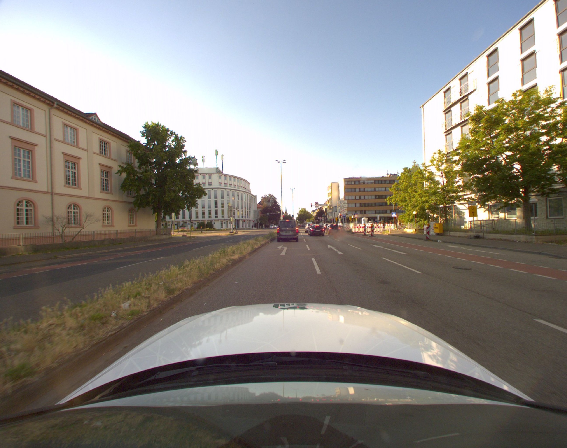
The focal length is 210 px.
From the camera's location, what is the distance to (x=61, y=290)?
17.6 feet

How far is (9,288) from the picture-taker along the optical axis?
18.7 feet

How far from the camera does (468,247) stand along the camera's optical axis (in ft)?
42.3

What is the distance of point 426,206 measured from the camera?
22854mm

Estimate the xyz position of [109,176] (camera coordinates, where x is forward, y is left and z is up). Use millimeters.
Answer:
(24745, 20777, 5363)

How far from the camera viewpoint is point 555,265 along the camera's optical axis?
7.25m

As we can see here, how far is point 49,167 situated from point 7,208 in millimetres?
4689

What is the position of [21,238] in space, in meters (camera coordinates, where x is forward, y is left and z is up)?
(16.59, 20.78, -1.20)

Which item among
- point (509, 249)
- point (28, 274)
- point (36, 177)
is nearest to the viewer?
point (28, 274)

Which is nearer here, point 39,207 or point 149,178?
point 39,207

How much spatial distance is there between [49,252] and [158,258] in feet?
34.8

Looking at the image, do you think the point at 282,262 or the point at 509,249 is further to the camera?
the point at 509,249

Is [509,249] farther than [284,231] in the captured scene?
No

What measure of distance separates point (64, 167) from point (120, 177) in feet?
20.7

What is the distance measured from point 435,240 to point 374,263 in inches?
542

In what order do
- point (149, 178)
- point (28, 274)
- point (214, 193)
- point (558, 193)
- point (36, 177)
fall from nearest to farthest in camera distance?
point (28, 274) → point (558, 193) → point (36, 177) → point (149, 178) → point (214, 193)

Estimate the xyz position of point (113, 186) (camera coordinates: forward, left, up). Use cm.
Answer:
(2525, 2066, 431)

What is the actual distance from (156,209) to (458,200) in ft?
115

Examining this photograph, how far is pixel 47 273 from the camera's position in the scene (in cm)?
780

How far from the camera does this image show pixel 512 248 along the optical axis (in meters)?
11.6

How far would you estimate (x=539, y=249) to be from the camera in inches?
423

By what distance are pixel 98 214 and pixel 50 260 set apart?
13.1 metres

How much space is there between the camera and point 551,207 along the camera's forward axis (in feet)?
55.8
